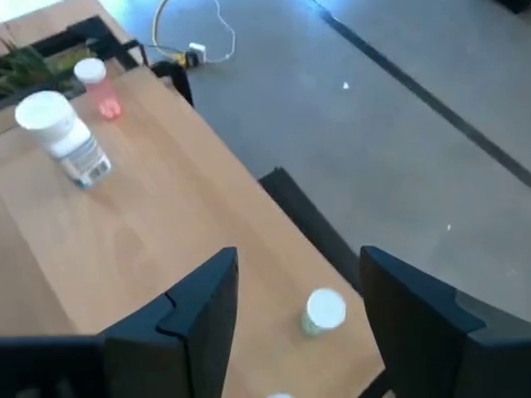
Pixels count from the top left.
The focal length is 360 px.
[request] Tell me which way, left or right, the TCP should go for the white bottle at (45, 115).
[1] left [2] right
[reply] [1] left
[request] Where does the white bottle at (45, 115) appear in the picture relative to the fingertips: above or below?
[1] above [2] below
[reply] [1] above
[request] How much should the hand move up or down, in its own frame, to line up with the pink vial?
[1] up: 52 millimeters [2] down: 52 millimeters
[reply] [1] up: 52 millimeters
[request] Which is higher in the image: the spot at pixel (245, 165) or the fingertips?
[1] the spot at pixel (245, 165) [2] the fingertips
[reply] [1] the spot at pixel (245, 165)
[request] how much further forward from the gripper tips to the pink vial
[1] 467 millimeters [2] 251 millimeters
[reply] [2] 251 millimeters
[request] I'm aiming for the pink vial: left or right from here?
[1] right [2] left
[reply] [2] left
